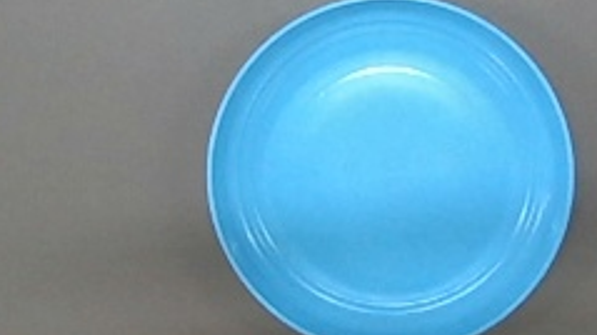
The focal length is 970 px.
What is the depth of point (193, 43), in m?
0.544
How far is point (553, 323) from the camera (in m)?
0.554
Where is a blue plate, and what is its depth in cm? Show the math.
Pixel: (390, 178)
Edge pixels: (228, 256), (552, 94)
Span in the image = √((552 − 228)² + (256 − 94)²) = 362 px
Physical span ≈ 19.7 cm
Depth = focal length × physical span ÷ span in the image = 970 × 19.7 ÷ 362 = 52.8 cm
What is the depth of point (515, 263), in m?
0.535
